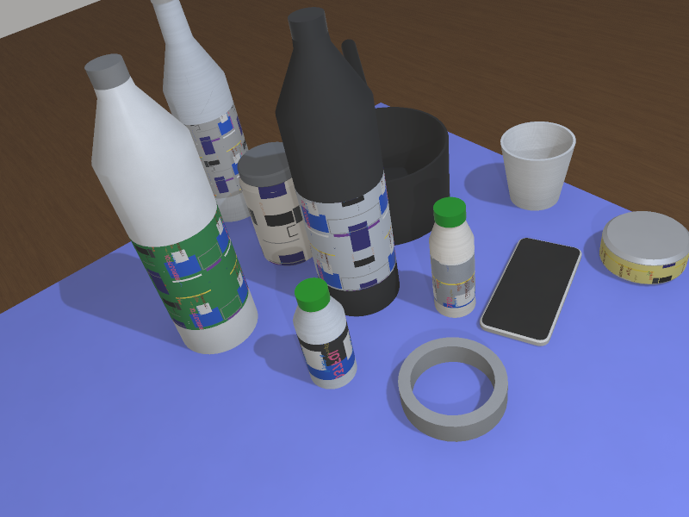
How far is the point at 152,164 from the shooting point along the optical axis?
0.500 metres

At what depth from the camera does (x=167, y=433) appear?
58.7cm

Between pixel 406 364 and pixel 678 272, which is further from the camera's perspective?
pixel 678 272

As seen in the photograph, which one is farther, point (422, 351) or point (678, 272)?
point (678, 272)

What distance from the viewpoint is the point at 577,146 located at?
7.458ft

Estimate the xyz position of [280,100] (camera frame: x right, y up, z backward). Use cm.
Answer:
(-5.5, 13.6, -52.6)

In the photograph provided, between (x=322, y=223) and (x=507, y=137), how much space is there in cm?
28.9

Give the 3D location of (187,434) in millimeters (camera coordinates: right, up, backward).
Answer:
(-150, -169, -583)

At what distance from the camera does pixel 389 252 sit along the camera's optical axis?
2.063 ft

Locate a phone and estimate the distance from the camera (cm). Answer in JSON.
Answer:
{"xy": [531, 291], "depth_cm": 63.5}

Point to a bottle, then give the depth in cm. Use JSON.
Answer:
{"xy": [338, 168], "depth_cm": 53.2}

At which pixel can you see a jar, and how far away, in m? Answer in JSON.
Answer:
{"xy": [274, 204], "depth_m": 0.670}

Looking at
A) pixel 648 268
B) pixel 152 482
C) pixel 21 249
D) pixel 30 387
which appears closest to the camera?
pixel 152 482

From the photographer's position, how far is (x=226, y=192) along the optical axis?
0.792m

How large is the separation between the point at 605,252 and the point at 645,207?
1.511 meters

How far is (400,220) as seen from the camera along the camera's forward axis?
0.710m

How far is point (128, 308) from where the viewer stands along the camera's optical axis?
72.8 cm

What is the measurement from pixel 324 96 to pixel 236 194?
0.328 meters

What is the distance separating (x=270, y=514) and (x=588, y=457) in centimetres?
26.9

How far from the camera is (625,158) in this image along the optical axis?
2173 mm
